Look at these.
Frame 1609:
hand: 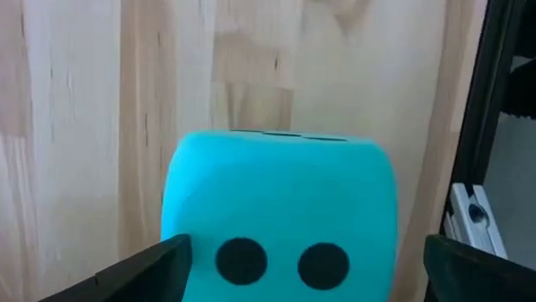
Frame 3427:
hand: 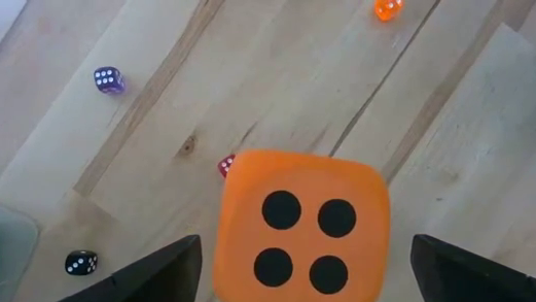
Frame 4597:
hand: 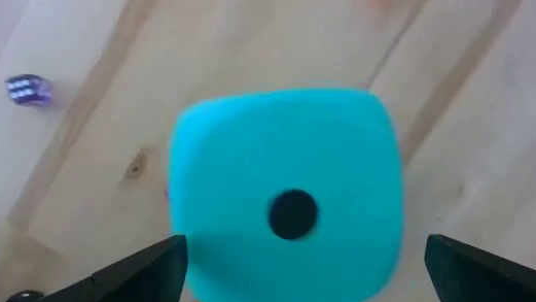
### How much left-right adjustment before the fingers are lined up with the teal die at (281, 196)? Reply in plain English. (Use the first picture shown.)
Roughly 0.9 centimetres to the left for the teal die at (281, 196).

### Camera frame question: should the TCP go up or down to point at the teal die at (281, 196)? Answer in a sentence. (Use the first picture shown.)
Move the hand up.

